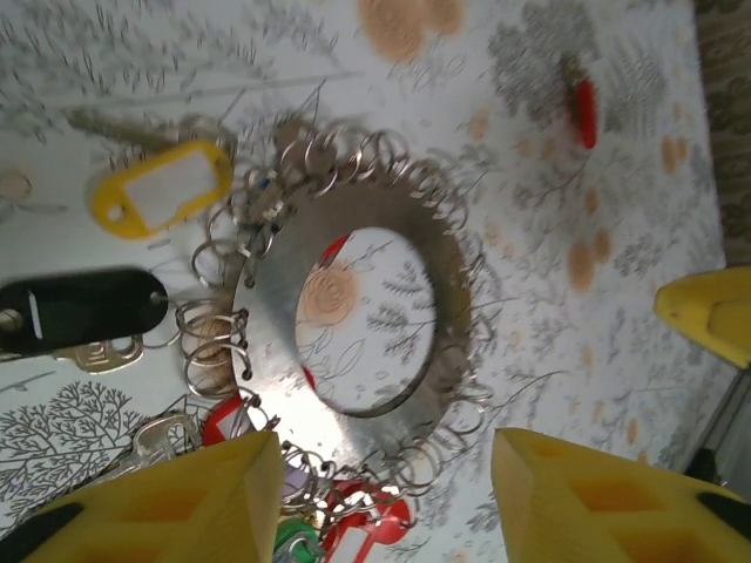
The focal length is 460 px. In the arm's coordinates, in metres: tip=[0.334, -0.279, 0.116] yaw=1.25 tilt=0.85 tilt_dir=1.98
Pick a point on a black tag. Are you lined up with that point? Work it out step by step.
Black tag: pixel (82, 307)
Where the gripper would land if lowered vertically: (217, 392)
Offset right in the image ≈ -0.044 m
Offset up in the image ≈ 0.032 m
Image right, in the arm's axes = (cos(yaw), sin(yaw)) = (cos(1.25), sin(1.25)) = (0.315, 0.949)
Image up, in the arm's axes = (-sin(yaw), cos(yaw)) = (-0.949, 0.315)
Move = offset right · image right + offset up · image up = -0.044 · (0.315, 0.949) + 0.032 · (-0.949, 0.315) = (-0.044, -0.032) m
Target = tip + move = (0.334, -0.279) + (-0.044, -0.032) = (0.290, -0.311) m
Length of the move = √((-0.044)² + (-0.032)²) = 0.054 m
Lined up (within 0.02 m)? 0.054 ≥ 0.02, so no
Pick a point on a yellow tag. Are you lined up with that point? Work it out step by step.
Yellow tag: pixel (159, 189)
Where the gripper would land if lowered vertically: (217, 392)
Offset right in the image ≈ -0.022 m
Offset up in the image ≈ 0.073 m
Image right, in the arm's axes = (cos(yaw), sin(yaw)) = (cos(1.25), sin(1.25)) = (0.315, 0.949)
Image up, in the arm's axes = (-sin(yaw), cos(yaw)) = (-0.949, 0.315)
Move = offset right · image right + offset up · image up = -0.022 · (0.315, 0.949) + 0.073 · (-0.949, 0.315) = (-0.076, 0.002) m
Target = tip + move = (0.334, -0.279) + (-0.076, 0.002) = (0.258, -0.277) m
Length of the move = √((-0.076)² + 0.002²) = 0.076 m
Lined up (within 0.02 m)? 0.076 ≥ 0.02, so no
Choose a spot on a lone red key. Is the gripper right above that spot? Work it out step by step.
Lone red key: pixel (583, 112)
Where the gripper would land if lowered vertically: (217, 392)
Offset right in the image ≈ 0.257 m
Offset up in the image ≈ 0.172 m
Image right, in the arm's axes = (cos(yaw), sin(yaw)) = (cos(1.25), sin(1.25)) = (0.315, 0.949)
Image up, in the arm's axes = (-sin(yaw), cos(yaw)) = (-0.949, 0.315)
Move = offset right · image right + offset up · image up = 0.257 · (0.315, 0.949) + 0.172 · (-0.949, 0.315) = (-0.082, 0.298) m
Target = tip + move = (0.334, -0.279) + (-0.082, 0.298) = (0.252, 0.019) m
Length of the move = √((-0.082)² + 0.298²) = 0.309 m
Lined up (within 0.02 m)? 0.309 ≥ 0.02, so no
